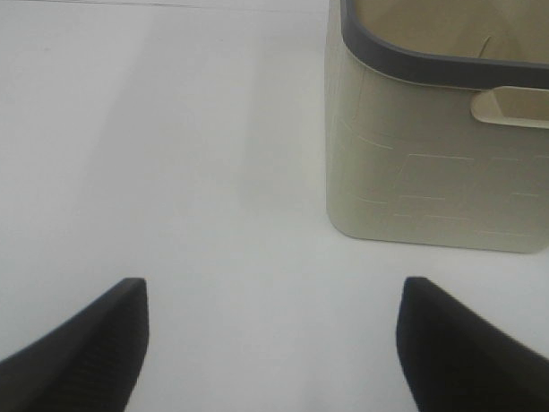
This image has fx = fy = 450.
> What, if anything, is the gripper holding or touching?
The gripper isn't holding or touching anything.
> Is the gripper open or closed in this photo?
It is open.
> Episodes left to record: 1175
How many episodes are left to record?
There are 1175 episodes left to record.
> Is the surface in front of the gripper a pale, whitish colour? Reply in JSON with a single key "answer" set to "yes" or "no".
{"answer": "yes"}
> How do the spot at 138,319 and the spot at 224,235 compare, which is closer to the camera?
the spot at 138,319
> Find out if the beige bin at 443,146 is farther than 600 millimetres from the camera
no
